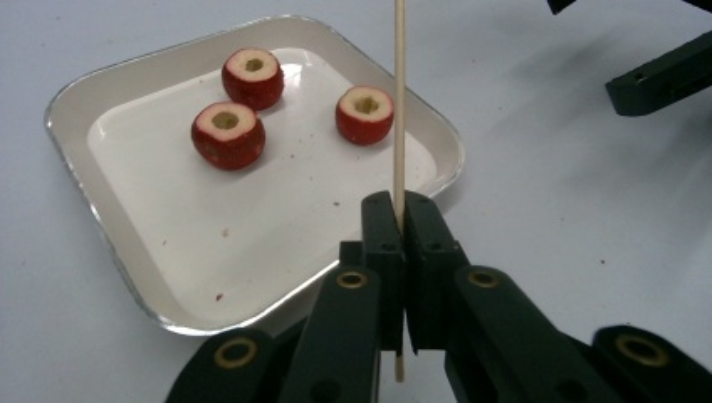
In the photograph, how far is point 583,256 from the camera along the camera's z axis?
166 millimetres

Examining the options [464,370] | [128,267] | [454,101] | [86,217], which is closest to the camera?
[464,370]

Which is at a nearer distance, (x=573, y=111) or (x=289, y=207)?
(x=289, y=207)

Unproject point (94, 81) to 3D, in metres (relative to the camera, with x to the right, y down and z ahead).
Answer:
(-0.126, -0.058, 0.174)

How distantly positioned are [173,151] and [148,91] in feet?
0.148

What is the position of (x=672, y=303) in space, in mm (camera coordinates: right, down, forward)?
(137, 44, 157)

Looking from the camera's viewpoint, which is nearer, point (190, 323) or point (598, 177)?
point (190, 323)

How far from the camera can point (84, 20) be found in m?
0.226

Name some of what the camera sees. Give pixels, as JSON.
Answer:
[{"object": "thin wooden skewer", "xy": [398, 101]}]

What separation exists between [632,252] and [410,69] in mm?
157

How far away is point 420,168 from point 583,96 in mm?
137

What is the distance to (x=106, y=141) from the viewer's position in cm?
17.3

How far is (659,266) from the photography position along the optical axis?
16.7 centimetres

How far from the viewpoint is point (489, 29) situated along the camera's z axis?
0.271 m

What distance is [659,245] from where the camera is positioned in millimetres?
174

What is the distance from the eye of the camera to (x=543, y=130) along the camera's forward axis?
0.213 metres

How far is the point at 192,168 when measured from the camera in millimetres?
168

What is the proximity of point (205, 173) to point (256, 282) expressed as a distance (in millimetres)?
60
